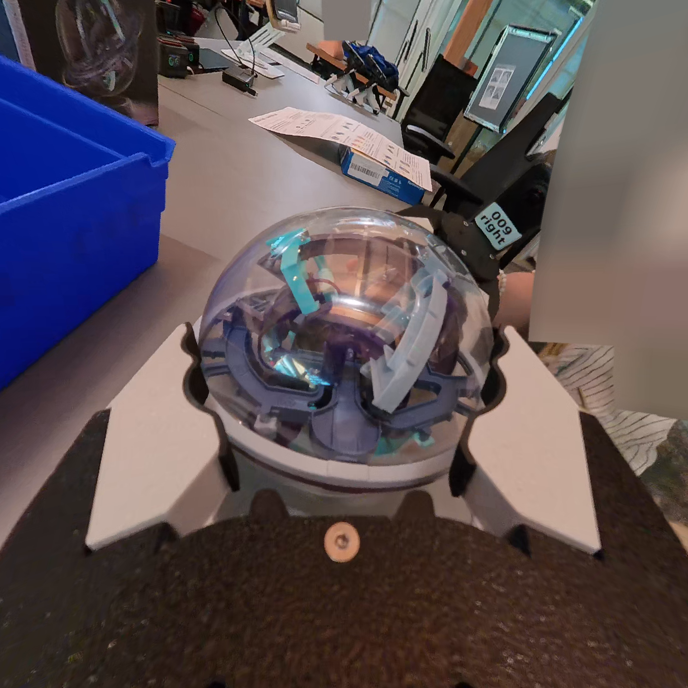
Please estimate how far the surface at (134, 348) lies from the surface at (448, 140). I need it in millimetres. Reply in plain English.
The Euclidean distance from the surface at (134, 348) to the surface at (448, 140) measures 4857 mm.

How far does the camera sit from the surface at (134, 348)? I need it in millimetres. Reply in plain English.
From the viewpoint of this photo, the surface at (134, 348) is 206 mm away.

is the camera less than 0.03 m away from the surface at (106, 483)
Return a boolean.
False

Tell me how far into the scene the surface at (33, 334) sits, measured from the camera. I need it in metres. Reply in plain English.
From the viewpoint of this photo, the surface at (33, 334) is 0.162 m away.

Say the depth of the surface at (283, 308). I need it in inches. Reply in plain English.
Along the camera's viewing axis, the surface at (283, 308) is 4.8 in out.

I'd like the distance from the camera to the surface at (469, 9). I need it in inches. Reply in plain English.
Seen from the camera, the surface at (469, 9) lies at a depth of 103.6 in.

